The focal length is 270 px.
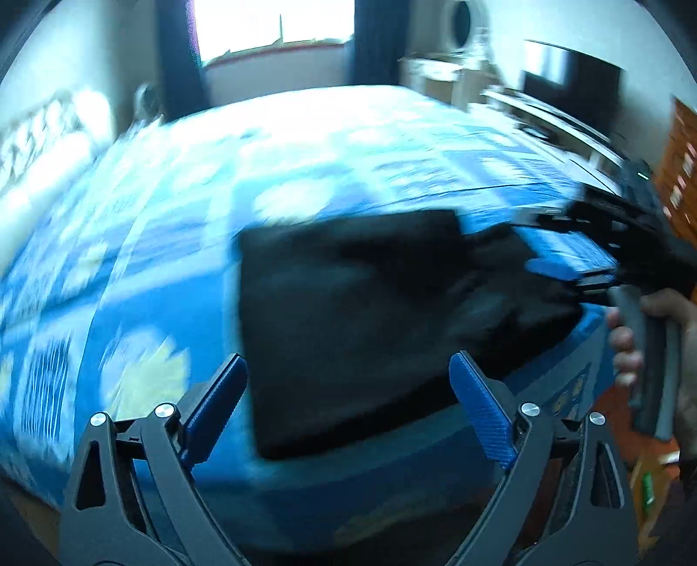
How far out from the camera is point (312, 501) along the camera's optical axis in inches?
5.59

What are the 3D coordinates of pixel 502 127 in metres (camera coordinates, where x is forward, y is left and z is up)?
(1.478, -1.125, 1.118)

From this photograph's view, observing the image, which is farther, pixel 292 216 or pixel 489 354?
pixel 292 216

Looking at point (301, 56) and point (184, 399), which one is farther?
point (301, 56)

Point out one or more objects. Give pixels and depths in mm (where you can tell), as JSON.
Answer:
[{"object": "blue patterned bedspread", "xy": [144, 244], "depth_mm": 339}, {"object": "black pants", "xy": [357, 322]}]

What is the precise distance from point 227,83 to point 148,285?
3.003 m

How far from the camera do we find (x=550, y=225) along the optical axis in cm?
15.7

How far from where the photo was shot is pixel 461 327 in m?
0.199

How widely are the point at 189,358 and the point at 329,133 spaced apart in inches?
24.65

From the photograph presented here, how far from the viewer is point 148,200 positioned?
44.8cm

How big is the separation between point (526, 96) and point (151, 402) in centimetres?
241.8

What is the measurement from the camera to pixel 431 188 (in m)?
0.413

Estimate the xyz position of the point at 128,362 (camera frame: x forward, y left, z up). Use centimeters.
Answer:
(20.3, 23.2, -8.6)

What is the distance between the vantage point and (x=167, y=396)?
18.5 centimetres

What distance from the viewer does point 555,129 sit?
1.211m

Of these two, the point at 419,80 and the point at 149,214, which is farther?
the point at 419,80

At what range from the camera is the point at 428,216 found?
271 mm
